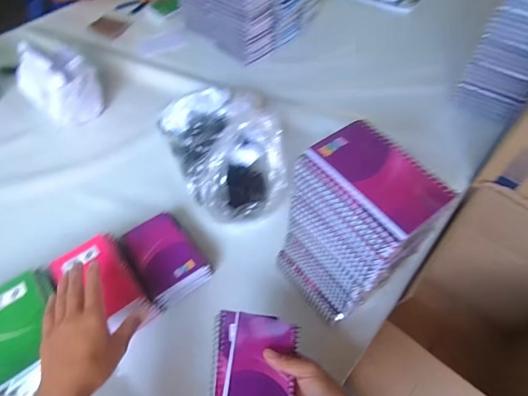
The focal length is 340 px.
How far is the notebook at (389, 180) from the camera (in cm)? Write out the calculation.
Edge pixels: (334, 133), (429, 219)
Actual size: about 12.8 cm
Apparent size = sqrt((429 - 334)^2 + (219 - 133)^2) = 128 px
Depth = focal length * actual size / apparent size = 340 * 12.8 / 128 = 34.0 cm
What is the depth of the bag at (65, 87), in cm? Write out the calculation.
Edge pixels: (16, 82), (100, 82)
Actual size: about 18.5 cm
Apparent size = 100 - 16 = 84 px
Depth = focal length * actual size / apparent size = 340 * 18.5 / 84 = 74.9 cm
